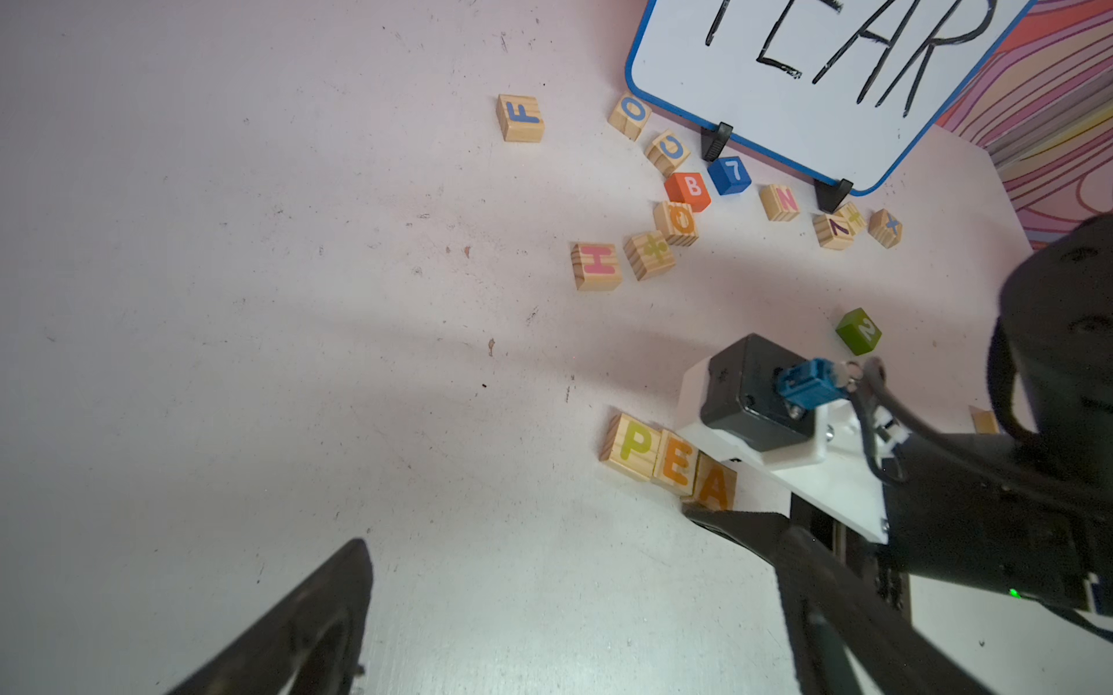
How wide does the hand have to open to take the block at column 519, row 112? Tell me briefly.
Approximately 3.3 centimetres.
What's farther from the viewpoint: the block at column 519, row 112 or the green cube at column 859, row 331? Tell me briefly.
The green cube is more distant.
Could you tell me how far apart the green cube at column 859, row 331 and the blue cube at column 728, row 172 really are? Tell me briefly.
approx 17.8 centimetres
